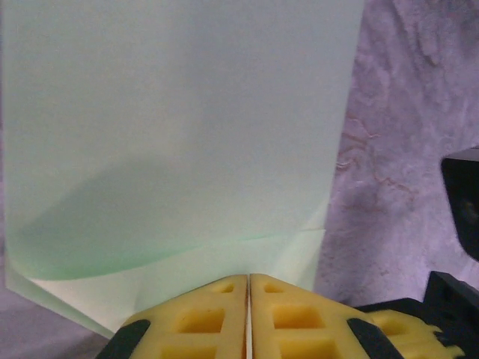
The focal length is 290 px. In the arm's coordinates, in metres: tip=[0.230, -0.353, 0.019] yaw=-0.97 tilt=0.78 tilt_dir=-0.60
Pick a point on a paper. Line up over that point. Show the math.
Paper: at (174, 127)
Going straight down, the gripper lands at: (242, 287)
Offset right in the picture ≈ -0.022 m
Offset up in the picture ≈ 0.050 m
Picture right, in the arm's axes = (cos(yaw), sin(yaw)) = (cos(-0.97), sin(-0.97)) = (0.565, -0.825)
Picture up, in the arm's axes = (-sin(yaw), cos(yaw)) = (0.825, 0.565)
Move = offset right * picture right + offset up * picture up = -0.022 * (0.565, -0.825) + 0.050 * (0.825, 0.565) = (0.029, 0.046) m
New position = tip + move = (0.230, -0.353) + (0.029, 0.046) = (0.259, -0.307) m
Length of the move = sqrt(0.029^2 + 0.046^2) = 0.054 m
Lined up before the move (within 0.02 m)? 0.054 >= 0.02, so no
